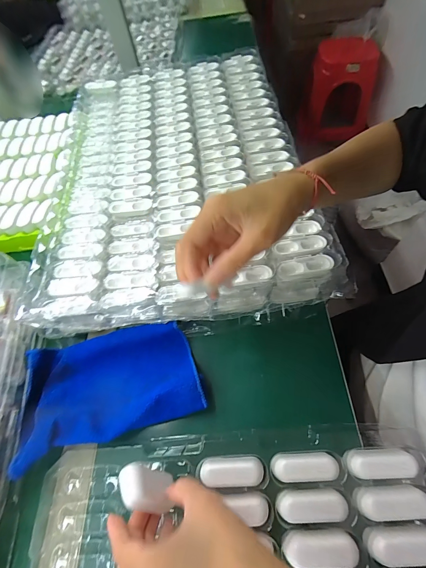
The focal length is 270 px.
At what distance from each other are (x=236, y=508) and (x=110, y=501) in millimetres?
135

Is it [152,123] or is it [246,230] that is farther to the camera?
[152,123]

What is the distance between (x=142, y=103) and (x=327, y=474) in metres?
0.684

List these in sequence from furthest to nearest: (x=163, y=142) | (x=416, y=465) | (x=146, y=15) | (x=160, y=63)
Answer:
(x=146, y=15) > (x=160, y=63) > (x=163, y=142) > (x=416, y=465)

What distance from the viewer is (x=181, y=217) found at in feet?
1.301

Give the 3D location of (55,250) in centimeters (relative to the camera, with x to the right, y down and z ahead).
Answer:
(-22.9, -4.9, 39.2)

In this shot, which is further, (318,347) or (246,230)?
(318,347)

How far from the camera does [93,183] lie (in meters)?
0.474

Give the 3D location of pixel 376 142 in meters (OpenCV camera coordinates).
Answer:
(0.184, -0.159, 0.305)

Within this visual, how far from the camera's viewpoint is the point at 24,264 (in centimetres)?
37.7

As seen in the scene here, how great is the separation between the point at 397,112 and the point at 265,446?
2.235 metres

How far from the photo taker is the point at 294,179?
0.239 metres

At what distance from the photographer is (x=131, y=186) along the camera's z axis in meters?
0.442

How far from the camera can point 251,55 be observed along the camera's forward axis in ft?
1.906

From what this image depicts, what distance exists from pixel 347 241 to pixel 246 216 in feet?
4.099

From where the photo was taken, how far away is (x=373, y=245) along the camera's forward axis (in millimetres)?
1199

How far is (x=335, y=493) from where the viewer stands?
0.261 m

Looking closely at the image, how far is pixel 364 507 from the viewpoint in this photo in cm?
25.3

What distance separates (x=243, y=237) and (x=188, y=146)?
327 millimetres

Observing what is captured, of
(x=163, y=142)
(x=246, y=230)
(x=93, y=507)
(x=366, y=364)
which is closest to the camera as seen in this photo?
(x=246, y=230)

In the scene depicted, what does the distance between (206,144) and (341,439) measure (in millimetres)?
479

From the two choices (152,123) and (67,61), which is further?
(67,61)

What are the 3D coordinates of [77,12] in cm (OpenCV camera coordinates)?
(-47.6, -95.2, 95.2)
